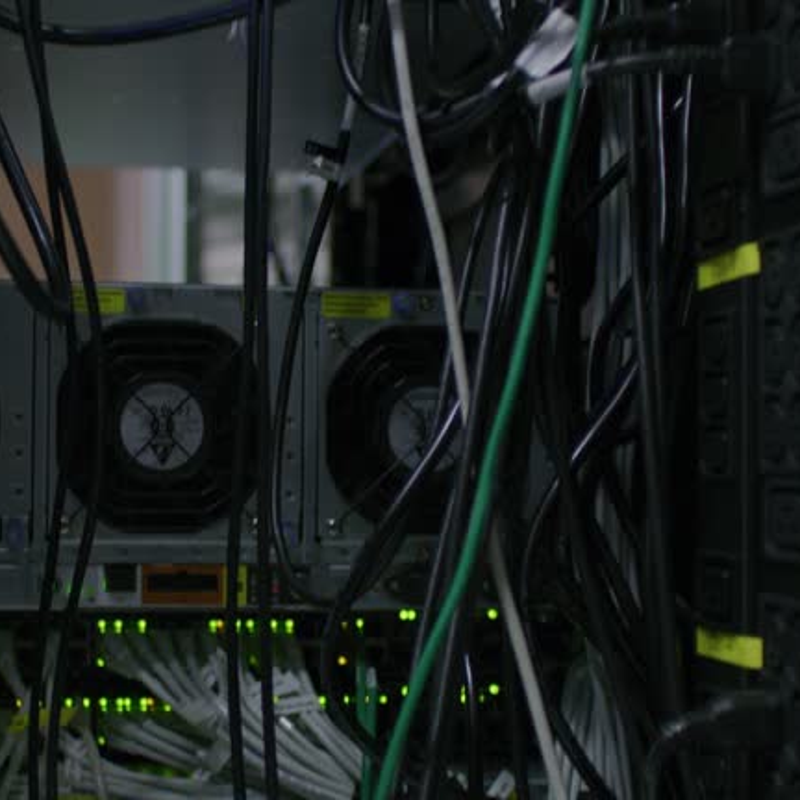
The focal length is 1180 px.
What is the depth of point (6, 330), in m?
0.670
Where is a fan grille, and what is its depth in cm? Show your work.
Location: (158, 426)
Opposite edges: (150, 532), (163, 323)
Size in the image = √((163 − 150)² + (532 − 323)²) = 209 px
Physical size ≈ 12.1 cm
Distance = focal length × physical size ÷ size in the image = 1180 × 12.1 ÷ 209 = 68.3 cm
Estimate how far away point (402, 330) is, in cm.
70.7
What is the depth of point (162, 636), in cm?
71.1
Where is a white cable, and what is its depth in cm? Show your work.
Location: (519, 650)
Opposite edges: (391, 0), (552, 795)
Size in the image = √((552 − 391)² + (795 − 0)²) = 811 px
Physical size ≈ 37.3 cm
Distance = focal length × physical size ÷ size in the image = 1180 × 37.3 ÷ 811 = 54.3 cm
